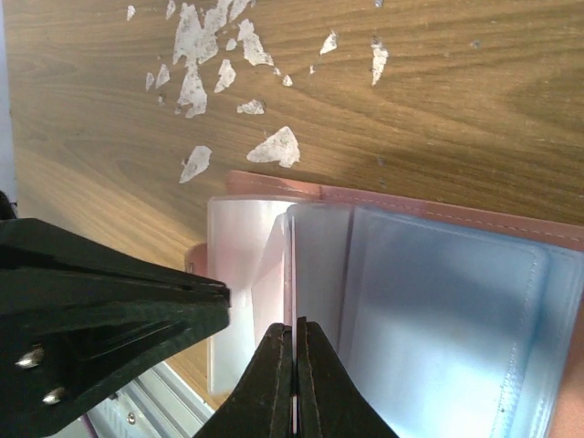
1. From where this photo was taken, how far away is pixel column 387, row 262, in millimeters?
131 mm
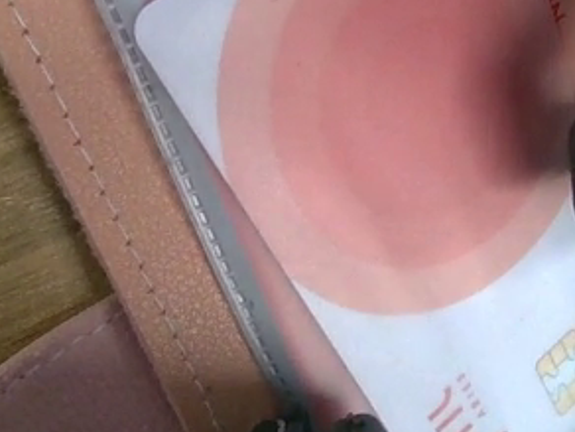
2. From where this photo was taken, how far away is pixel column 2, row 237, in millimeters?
81 mm
